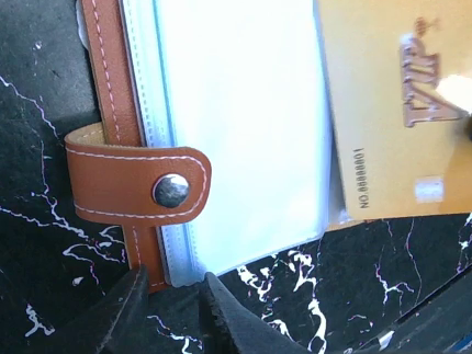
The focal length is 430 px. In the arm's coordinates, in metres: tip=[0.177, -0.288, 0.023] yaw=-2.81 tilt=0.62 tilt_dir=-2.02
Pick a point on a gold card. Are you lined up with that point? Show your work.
Gold card: pixel (429, 36)
Where the gripper would land, going straight down: (171, 280)
Offset right in the image ≈ 0.072 m
Offset up in the image ≈ 0.078 m
Image right, in the arm's axes = (cos(yaw), sin(yaw)) = (cos(-2.81), sin(-2.81)) = (-0.946, -0.326)
Image up, in the arm's axes = (-sin(yaw), cos(yaw)) = (0.326, -0.946)
Move = offset right · image right + offset up · image up = 0.072 · (-0.946, -0.326) + 0.078 · (0.326, -0.946) = (-0.043, -0.097) m
Goal = tip + move = (0.177, -0.288) + (-0.043, -0.097) = (0.134, -0.385) m
Distance to move = √((-0.043)² + (-0.097)²) = 0.106 m
Lined up (within 0.02 m)? 0.106 ≥ 0.02, so no
